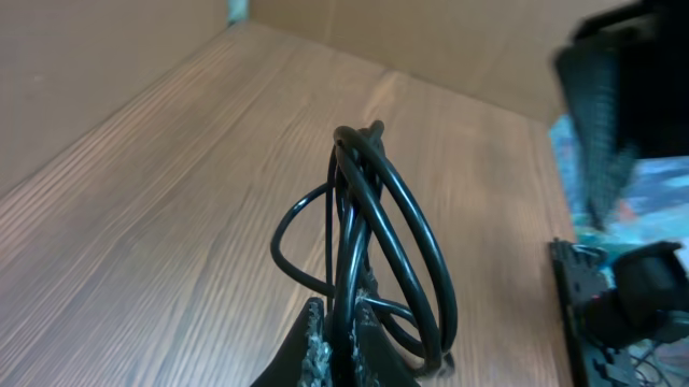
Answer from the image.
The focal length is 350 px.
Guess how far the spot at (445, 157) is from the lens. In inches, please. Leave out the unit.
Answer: 26.6
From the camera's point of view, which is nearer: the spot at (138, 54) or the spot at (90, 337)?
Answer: spot at (90, 337)
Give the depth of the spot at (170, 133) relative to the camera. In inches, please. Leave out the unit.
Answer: 21.8
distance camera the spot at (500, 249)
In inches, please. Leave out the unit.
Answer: 21.7
